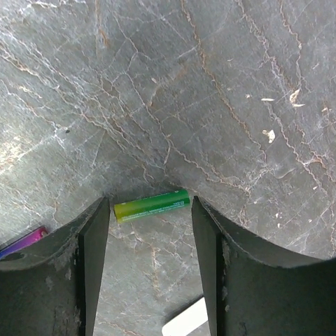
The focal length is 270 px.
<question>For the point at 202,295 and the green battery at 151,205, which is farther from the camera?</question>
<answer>The point at 202,295.</answer>
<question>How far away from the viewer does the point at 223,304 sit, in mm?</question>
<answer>88 mm.</answer>
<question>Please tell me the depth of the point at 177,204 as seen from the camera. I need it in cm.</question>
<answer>16.0 cm.</answer>
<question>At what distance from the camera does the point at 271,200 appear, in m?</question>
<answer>0.191 m.</answer>
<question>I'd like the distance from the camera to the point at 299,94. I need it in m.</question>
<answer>0.160 m.</answer>
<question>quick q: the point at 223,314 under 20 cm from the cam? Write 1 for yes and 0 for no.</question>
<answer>1</answer>
